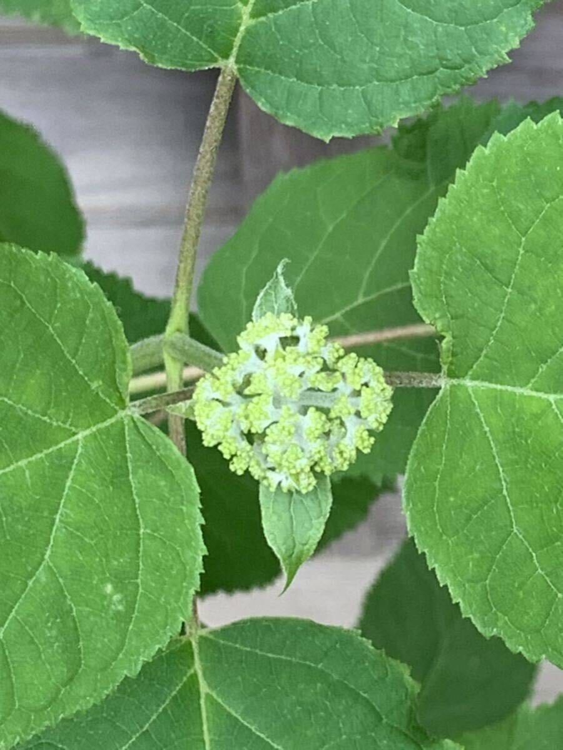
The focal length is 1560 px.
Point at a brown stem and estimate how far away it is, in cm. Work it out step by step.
Pixel: (194, 239)
Opposite edges: (176, 445), (226, 67)
Span in pixels = √((226 - 176)² + (445 - 67)²) = 381 px
Real span ≈ 8.2 cm
Distance from the camera = focal length · real span / span in pixels = 1560 · 8.2 / 381 = 33.6 cm
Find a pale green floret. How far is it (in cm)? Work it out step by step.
Pixel: (282, 409)
Opposite edges: (195, 404), (390, 404)
Span in pixels = 390 - 195 = 195 px
Real span ≈ 3.8 cm
Distance from the camera = focal length · real span / span in pixels = 1560 · 3.8 / 195 = 30.4 cm
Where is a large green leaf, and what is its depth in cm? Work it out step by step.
Pixel: (352, 252)
Opposite edges: (355, 472), (463, 100)
Span in pixels = √((463 - 355)² + (472 - 100)²) = 387 px
Real span ≈ 9.9 cm
Distance from the camera = focal length · real span / span in pixels = 1560 · 9.9 / 387 = 39.9 cm
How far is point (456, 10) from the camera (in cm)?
30.9
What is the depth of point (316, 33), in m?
0.321
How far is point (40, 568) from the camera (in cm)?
30.1
